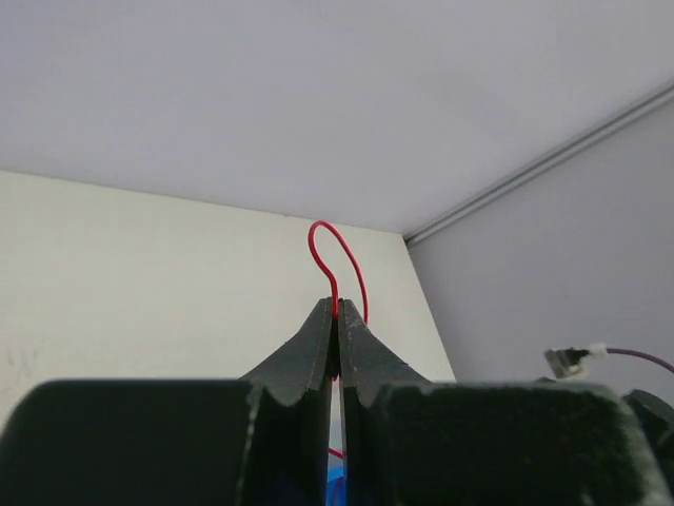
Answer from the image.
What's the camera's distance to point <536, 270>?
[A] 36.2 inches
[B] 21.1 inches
[A]
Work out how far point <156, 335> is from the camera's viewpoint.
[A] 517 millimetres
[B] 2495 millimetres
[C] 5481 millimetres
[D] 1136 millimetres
[A]
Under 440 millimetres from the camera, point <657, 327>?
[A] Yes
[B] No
[B]
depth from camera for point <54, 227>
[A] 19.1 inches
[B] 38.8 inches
[A]
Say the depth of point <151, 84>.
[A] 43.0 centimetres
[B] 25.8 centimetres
[A]
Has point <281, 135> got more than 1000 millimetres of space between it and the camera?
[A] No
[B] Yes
[A]
